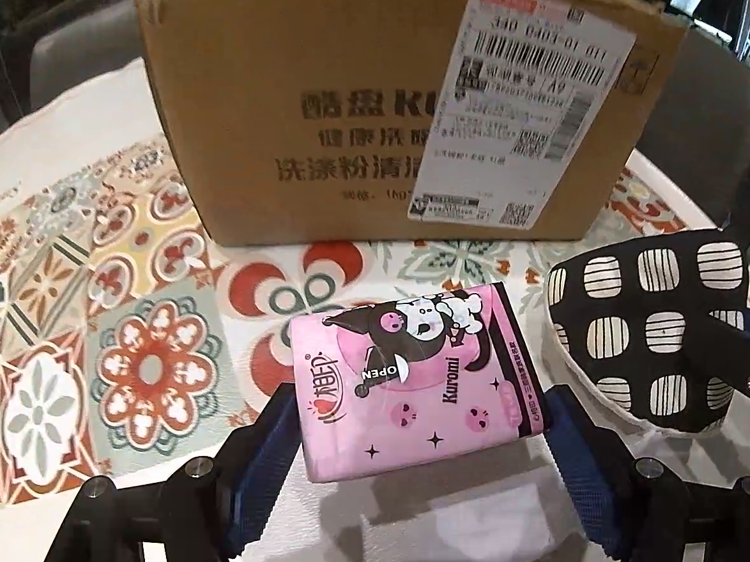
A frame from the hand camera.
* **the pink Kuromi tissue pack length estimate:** 7.0 cm
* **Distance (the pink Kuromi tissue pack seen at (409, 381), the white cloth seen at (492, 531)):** 8.6 cm
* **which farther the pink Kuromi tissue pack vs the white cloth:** the white cloth
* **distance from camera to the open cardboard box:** 14.9 cm
